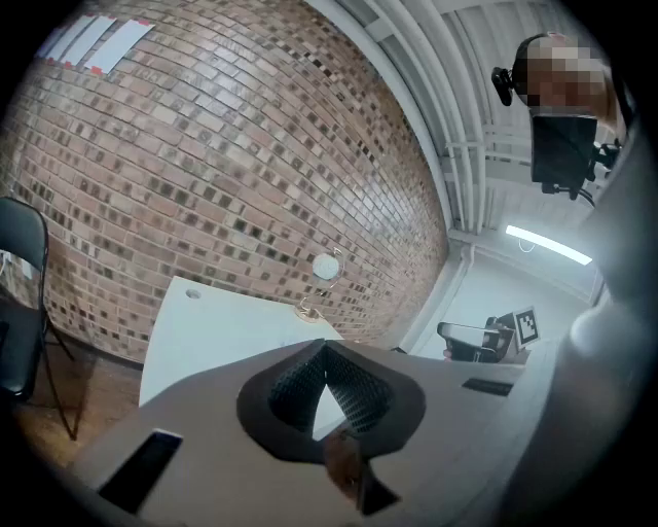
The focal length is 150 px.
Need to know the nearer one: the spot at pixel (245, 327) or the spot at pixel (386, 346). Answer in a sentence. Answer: In the depth comparison of the spot at pixel (245, 327) and the spot at pixel (386, 346), the closer one is the spot at pixel (245, 327).
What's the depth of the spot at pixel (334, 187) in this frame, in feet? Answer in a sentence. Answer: In this image, the depth of the spot at pixel (334, 187) is roughly 2.6 feet.
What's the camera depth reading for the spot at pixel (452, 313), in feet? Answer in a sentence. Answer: The distance from the camera to the spot at pixel (452, 313) comes out to 7.8 feet.
